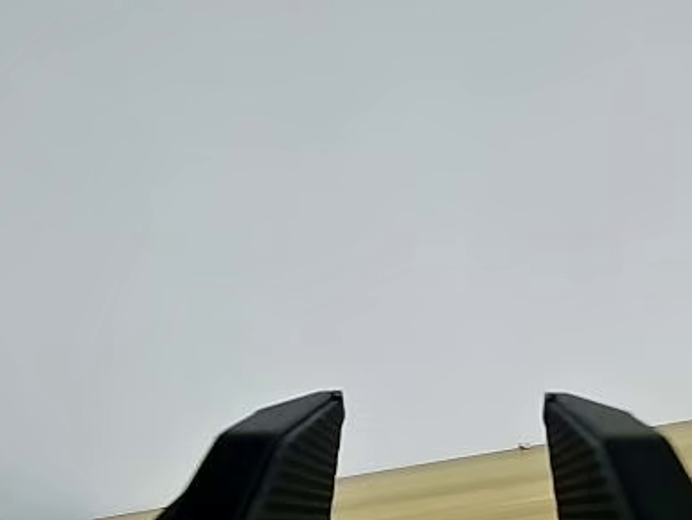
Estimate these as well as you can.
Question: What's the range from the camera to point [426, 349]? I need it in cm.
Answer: Around 67.4 cm.

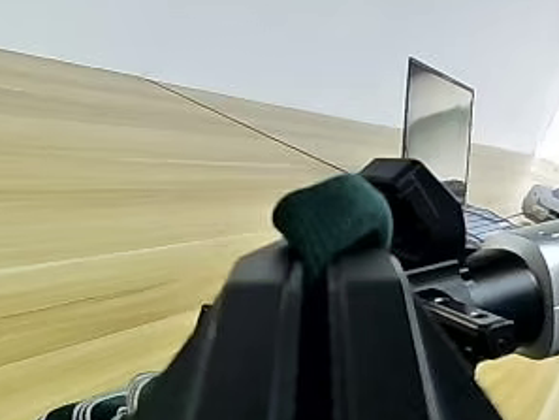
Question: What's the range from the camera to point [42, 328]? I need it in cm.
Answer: Around 31.3 cm.

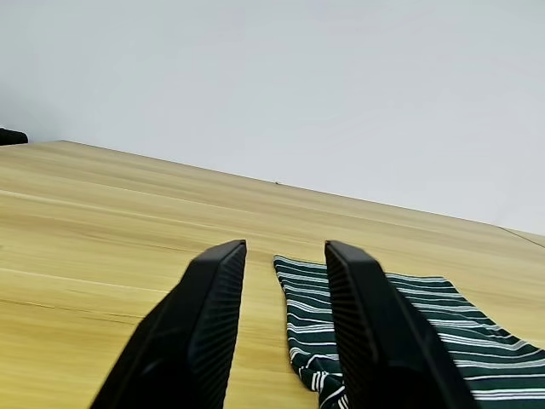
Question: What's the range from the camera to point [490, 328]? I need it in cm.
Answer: Around 32.9 cm.

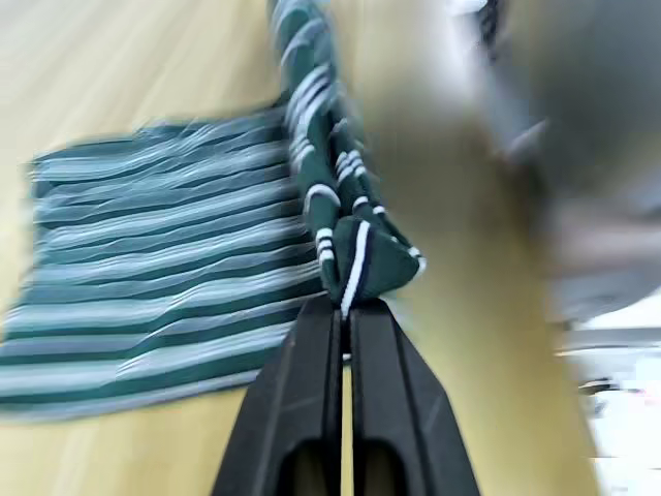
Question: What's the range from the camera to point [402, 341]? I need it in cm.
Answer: Around 6.9 cm.

